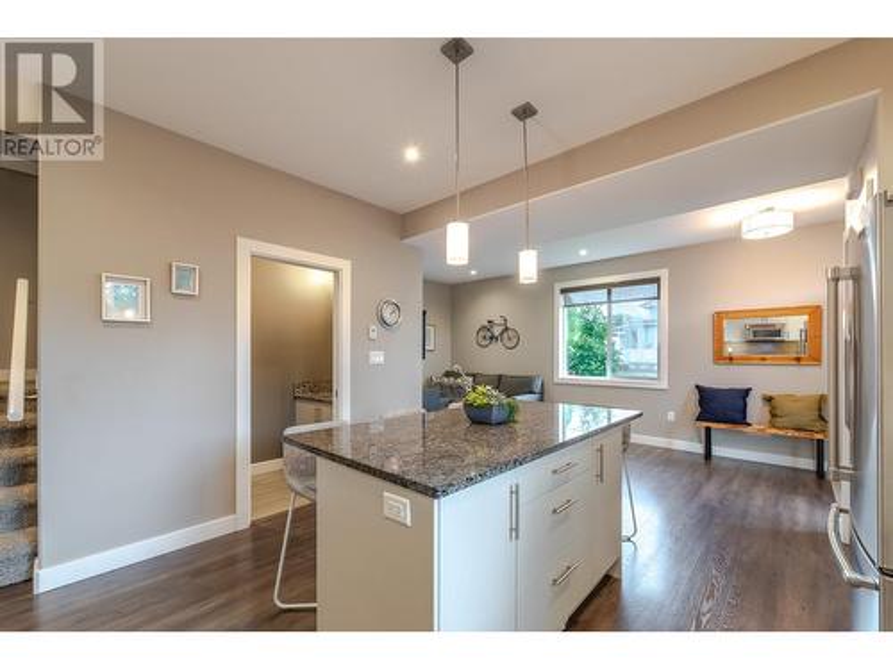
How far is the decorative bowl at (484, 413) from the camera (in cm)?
211.1
